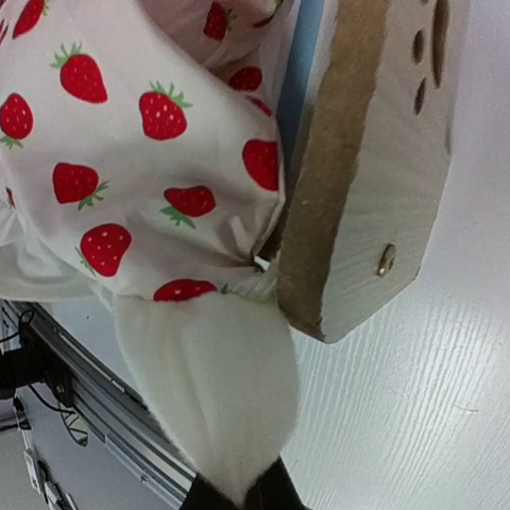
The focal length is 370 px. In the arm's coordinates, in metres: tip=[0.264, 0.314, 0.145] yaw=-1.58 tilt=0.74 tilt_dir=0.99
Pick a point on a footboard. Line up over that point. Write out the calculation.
Footboard: pixel (359, 169)
Spot straight below the gripper: (391, 319)
Error right in the picture: about 0.028 m, after correcting for the viewing angle (in raw pixels, the point is left of the landing spot)
Error up in the picture: about 0.072 m
Picture right, in the arm's axes = (cos(yaw), sin(yaw)) = (cos(-1.58), sin(-1.58)) = (-0.009, -1.000)
Picture up, in the arm's axes = (-sin(yaw), cos(yaw)) = (1.000, -0.009)
Move = error right * picture right + error up * picture up = 0.028 * (-0.009, -1.000) + 0.072 * (1.000, -0.009) = (0.072, -0.029) m
New position = tip + move = (0.264, 0.314) + (0.072, -0.029) = (0.336, 0.285) m
Length of the move = sqrt(0.072^2 + (-0.029)^2) = 0.078 m
Already lined up (within 0.02 m)? 0.078 >= 0.02, so no
